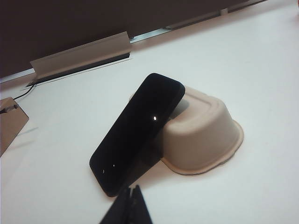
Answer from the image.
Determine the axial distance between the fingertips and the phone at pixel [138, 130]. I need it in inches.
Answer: 5.8 inches more.
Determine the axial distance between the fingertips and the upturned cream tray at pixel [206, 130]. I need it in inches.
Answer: 5.1 inches more.
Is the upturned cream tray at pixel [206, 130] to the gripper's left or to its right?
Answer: Going by the photo, right.
